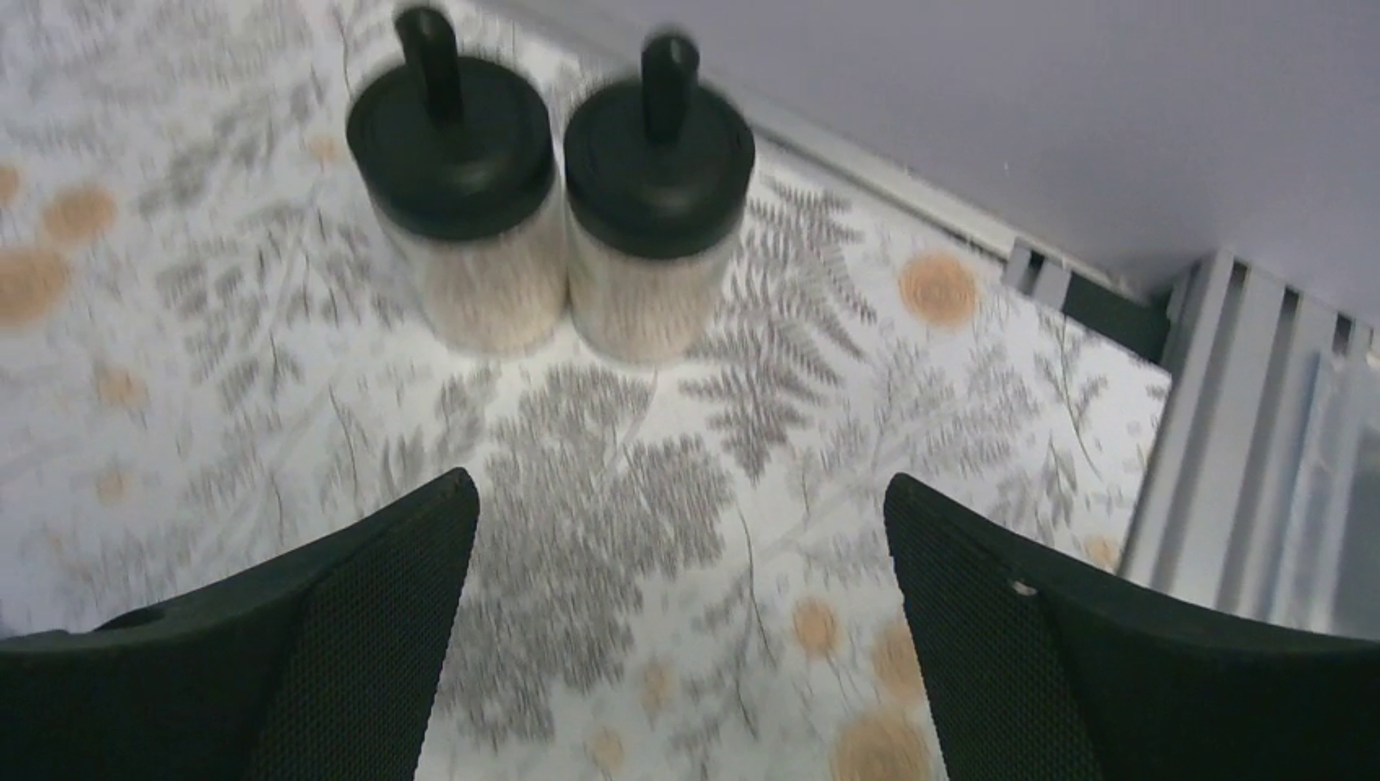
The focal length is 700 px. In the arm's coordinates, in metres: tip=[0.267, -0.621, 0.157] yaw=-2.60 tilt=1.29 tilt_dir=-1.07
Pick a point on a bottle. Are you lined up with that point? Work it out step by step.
Bottle: pixel (448, 126)
Going straight down, the gripper lands at: (644, 587)
Gap right in the picture ≈ -0.068 m
Gap up in the picture ≈ 0.117 m
Picture right, in the arm's axes = (cos(yaw), sin(yaw)) = (cos(-2.60), sin(-2.60)) = (-0.857, -0.516)
Picture up, in the arm's axes = (-sin(yaw), cos(yaw)) = (0.516, -0.857)
Move = gap right · picture right + gap up · picture up = -0.068 · (-0.857, -0.516) + 0.117 · (0.516, -0.857) = (0.119, -0.065) m
New position = tip + move = (0.267, -0.621) + (0.119, -0.065) = (0.386, -0.686) m
Length of the move = √(0.119² + (-0.065)²) = 0.136 m
Lined up (within 0.02 m)? 0.136 ≥ 0.02, so no
